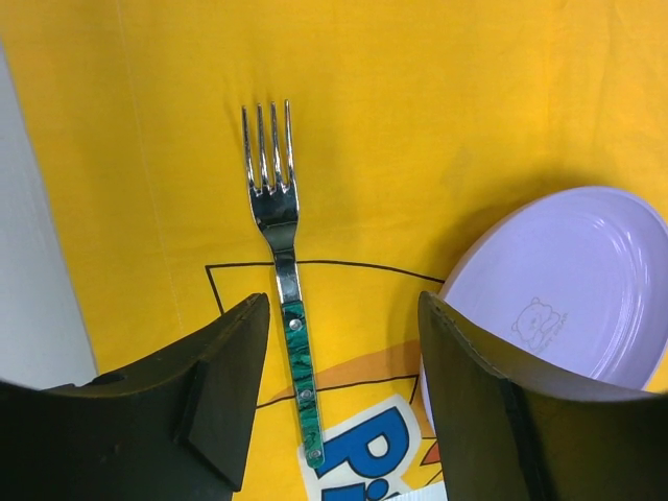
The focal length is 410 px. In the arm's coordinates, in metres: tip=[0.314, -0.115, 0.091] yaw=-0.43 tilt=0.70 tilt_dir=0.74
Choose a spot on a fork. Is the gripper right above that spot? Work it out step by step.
Fork: at (280, 240)
Where the gripper would land: (300, 257)
Gap right in the image ≈ -0.011 m
Gap up in the image ≈ 0.010 m
Image right, in the arm's axes = (cos(yaw), sin(yaw)) = (cos(-0.43), sin(-0.43)) = (0.909, -0.417)
Image up, in the arm's axes = (-sin(yaw), cos(yaw)) = (0.417, 0.909)
Move = gap right * image right + gap up * image up = -0.011 * (0.909, -0.417) + 0.010 * (0.417, 0.909) = (-0.006, 0.014) m
New position = tip + move = (0.314, -0.115) + (-0.006, 0.014) = (0.308, -0.101) m
Distance to move = sqrt((-0.006)^2 + 0.014^2) = 0.015 m
Lined up (within 0.02 m)? 0.015 < 0.02, so yes
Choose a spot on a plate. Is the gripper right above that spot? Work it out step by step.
Plate: at (569, 287)
Where the gripper would land: (300, 257)
Gap right in the image ≈ 0.182 m
Gap up in the image ≈ -0.035 m
Image right, in the arm's axes = (cos(yaw), sin(yaw)) = (cos(-0.43), sin(-0.43)) = (0.909, -0.417)
Image up, in the arm's axes = (-sin(yaw), cos(yaw)) = (0.417, 0.909)
Move = gap right * image right + gap up * image up = 0.182 * (0.909, -0.417) + (-0.035) * (0.417, 0.909) = (0.151, -0.108) m
New position = tip + move = (0.314, -0.115) + (0.151, -0.108) = (0.465, -0.223) m
Distance to move = sqrt(0.151^2 + (-0.108)^2) = 0.186 m
Lined up (within 0.02 m)? 0.186 >= 0.02, so no
